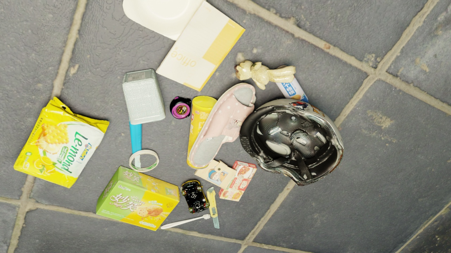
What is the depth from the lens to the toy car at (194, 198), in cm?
107.5
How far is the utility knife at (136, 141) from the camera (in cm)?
93.3
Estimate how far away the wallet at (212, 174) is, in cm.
103.6
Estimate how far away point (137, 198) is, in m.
0.982
